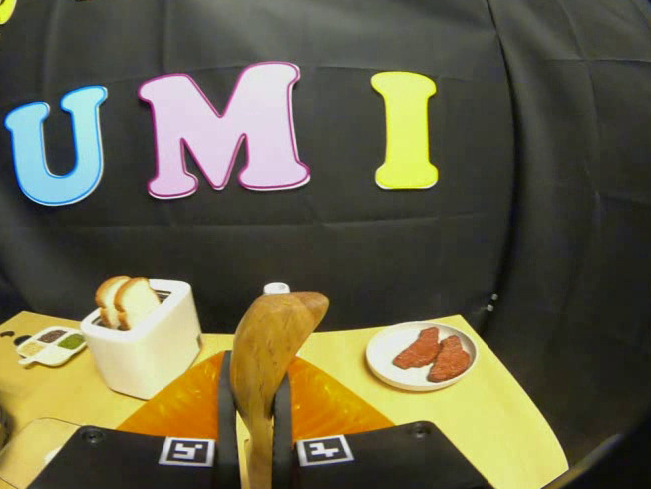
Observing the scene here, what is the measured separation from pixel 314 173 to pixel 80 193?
0.55m

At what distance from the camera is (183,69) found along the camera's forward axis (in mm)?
540

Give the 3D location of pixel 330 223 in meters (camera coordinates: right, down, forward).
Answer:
(0.011, -0.052, 0.694)

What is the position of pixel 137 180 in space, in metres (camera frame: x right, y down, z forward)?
(-0.406, -0.155, 0.591)

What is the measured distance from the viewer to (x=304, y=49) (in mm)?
577

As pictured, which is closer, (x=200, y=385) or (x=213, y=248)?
(x=200, y=385)

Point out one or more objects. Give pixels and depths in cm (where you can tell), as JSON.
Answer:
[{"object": "wooden spoon", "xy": [274, 332]}, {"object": "yellow table", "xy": [488, 433]}, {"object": "small seasoning tray", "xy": [53, 344], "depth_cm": 46.4}, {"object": "clear container", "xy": [35, 446]}, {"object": "white toaster", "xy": [145, 338], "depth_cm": 38.6}]

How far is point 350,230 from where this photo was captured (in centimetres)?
70.7

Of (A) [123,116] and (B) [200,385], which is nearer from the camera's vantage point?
(B) [200,385]

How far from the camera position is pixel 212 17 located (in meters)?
0.51

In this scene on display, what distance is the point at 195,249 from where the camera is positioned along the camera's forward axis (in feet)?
2.17

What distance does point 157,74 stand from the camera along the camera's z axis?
0.53 meters

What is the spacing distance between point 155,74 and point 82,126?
22.4 cm

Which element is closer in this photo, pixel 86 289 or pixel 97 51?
pixel 97 51

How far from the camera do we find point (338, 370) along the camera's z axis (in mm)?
531

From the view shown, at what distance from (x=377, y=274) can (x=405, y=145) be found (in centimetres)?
34.2

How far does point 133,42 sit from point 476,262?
106.5 cm

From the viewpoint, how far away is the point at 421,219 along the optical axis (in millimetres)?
732
